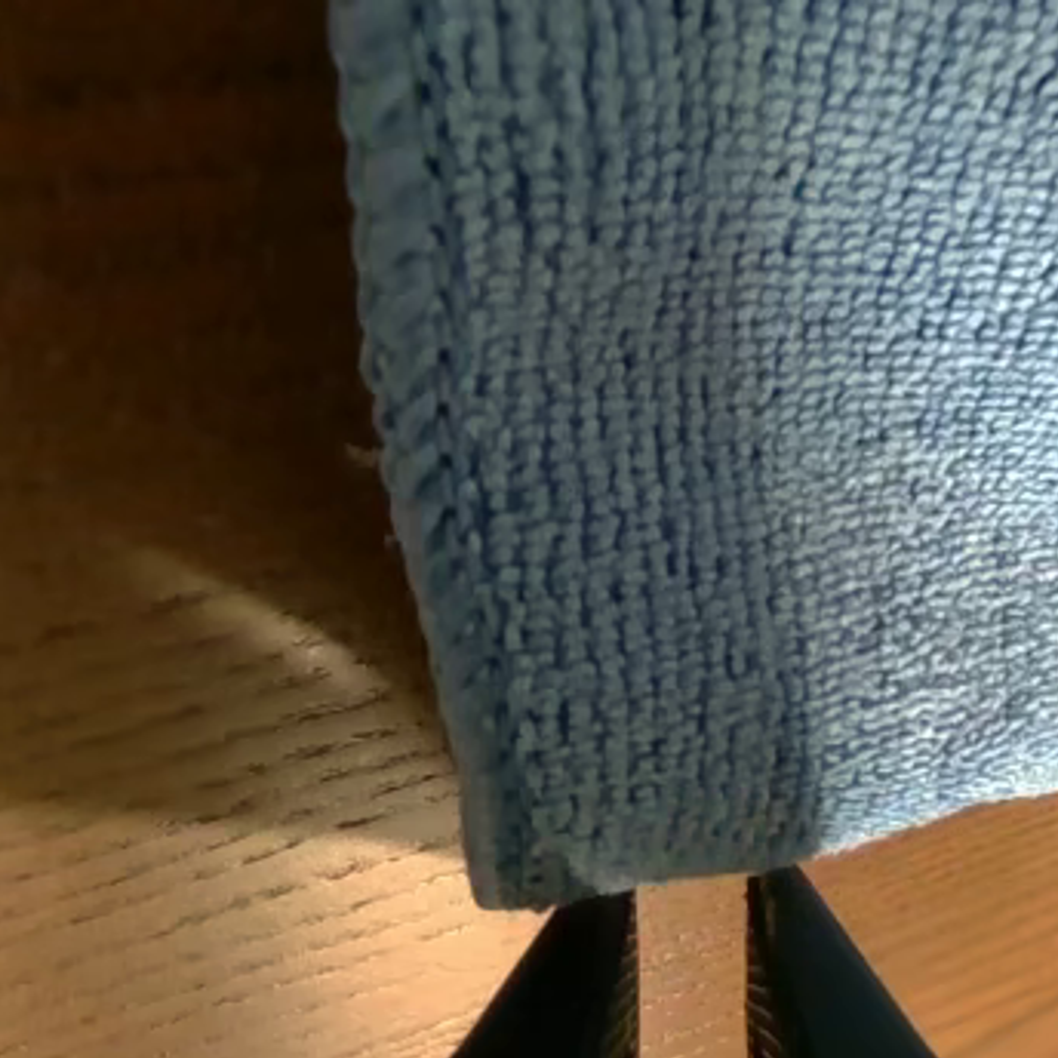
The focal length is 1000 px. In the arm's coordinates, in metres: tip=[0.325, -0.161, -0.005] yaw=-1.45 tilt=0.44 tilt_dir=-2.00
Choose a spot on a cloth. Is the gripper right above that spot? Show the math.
Cloth: pixel (1013, 364)
Going straight down, the gripper lands at: (640, 850)
Gap right in the picture: about 0.027 m
Gap up in the picture: about 0.053 m
Picture right, in the arm's axes = (cos(yaw), sin(yaw)) = (cos(-1.45), sin(-1.45)) = (0.121, -0.993)
Picture up, in the arm's axes = (-sin(yaw), cos(yaw)) = (0.993, 0.121)
Move = gap right * picture right + gap up * picture up = 0.027 * (0.121, -0.993) + 0.053 * (0.993, 0.121) = (0.056, -0.020) m
New position = tip + move = (0.325, -0.161) + (0.056, -0.020) = (0.381, -0.181) m
Length of the move = sqrt(0.056^2 + (-0.020)^2) = 0.059 m
Lined up (within 0.02 m)? 0.059 >= 0.02, so no
